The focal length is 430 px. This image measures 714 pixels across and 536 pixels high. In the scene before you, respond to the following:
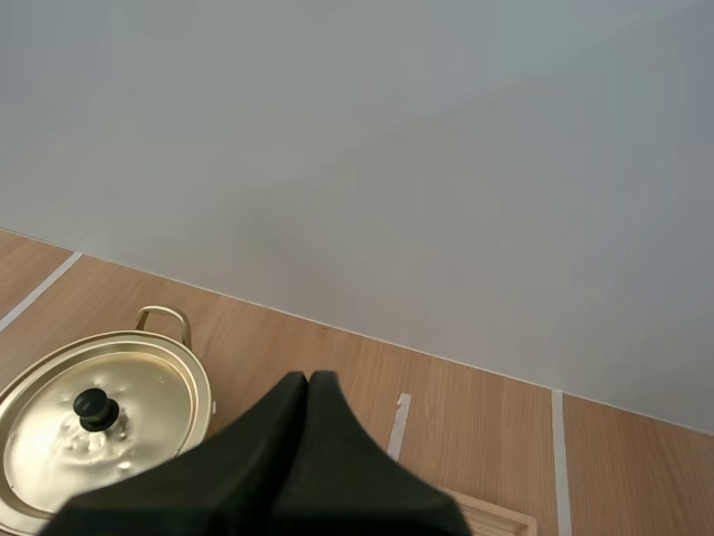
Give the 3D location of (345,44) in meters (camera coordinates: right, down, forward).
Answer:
(-0.009, -0.147, 0.278)

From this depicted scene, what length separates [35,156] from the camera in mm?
449

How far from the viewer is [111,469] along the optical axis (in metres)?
0.317

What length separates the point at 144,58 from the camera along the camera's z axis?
0.328 m

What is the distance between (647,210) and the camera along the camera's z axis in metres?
0.300

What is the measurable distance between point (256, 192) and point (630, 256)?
0.318 metres

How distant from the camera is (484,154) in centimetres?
30.6

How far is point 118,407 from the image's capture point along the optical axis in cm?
34.4

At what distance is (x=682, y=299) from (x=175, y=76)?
44.0 cm

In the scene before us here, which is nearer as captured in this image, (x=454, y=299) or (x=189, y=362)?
(x=189, y=362)

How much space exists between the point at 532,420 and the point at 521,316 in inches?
4.95

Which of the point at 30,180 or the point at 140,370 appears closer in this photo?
the point at 140,370

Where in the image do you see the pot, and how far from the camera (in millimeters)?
(99, 430), 331 millimeters

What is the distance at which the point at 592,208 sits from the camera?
31.2 cm

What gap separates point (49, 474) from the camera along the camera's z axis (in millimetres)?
310

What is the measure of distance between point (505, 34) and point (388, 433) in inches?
14.06

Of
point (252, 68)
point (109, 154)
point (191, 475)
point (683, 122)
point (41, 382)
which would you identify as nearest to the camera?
point (191, 475)

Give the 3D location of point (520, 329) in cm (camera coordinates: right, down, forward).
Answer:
(16.1, 5.8, 43.1)
